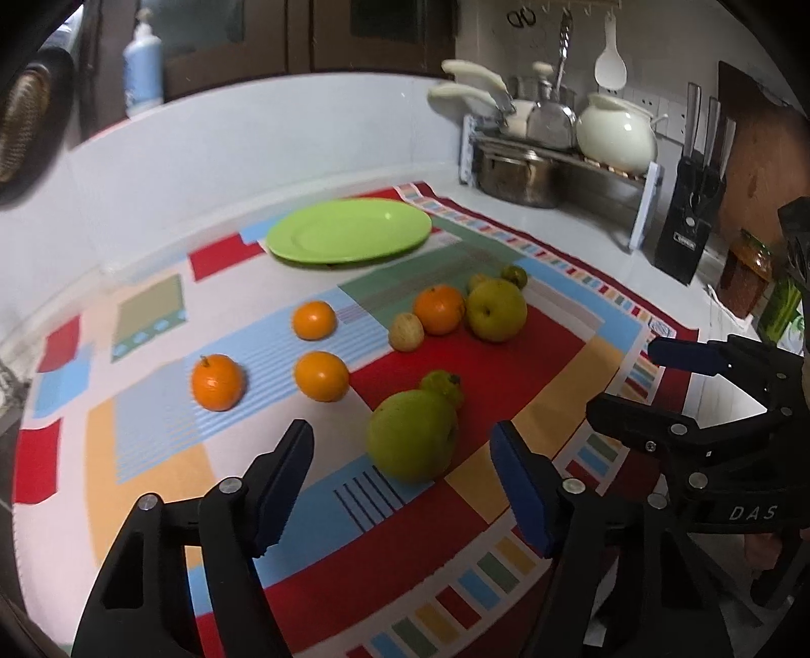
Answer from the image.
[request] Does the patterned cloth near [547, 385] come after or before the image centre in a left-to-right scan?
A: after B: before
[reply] A
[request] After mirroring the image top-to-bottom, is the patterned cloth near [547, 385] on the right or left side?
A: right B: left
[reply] A
